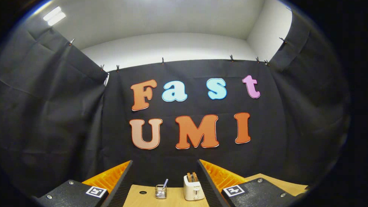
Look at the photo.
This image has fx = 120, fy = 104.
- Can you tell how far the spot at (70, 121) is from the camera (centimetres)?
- About 55.1 centimetres
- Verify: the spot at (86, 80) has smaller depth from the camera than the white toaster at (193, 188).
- No
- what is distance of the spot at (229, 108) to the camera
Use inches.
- About 37.1 inches
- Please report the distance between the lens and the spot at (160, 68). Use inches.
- About 45.2 inches
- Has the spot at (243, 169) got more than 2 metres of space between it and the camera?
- No
